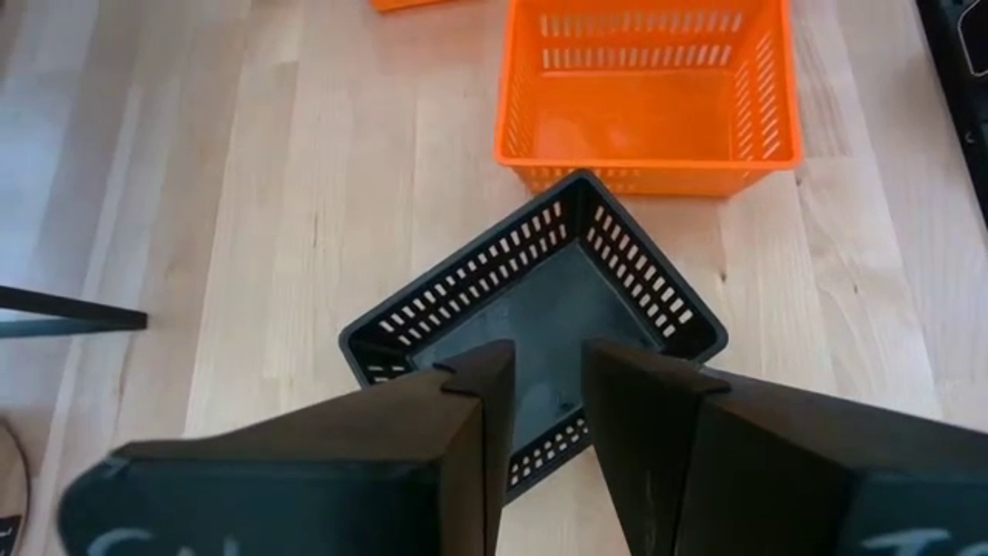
Query: find the forward offset of the skewed black basket at pixel <533, 315> from the fingertips along the approach axis
a. 1.200 meters b. 0.630 meters c. 0.174 meters d. 0.331 meters
Result: c
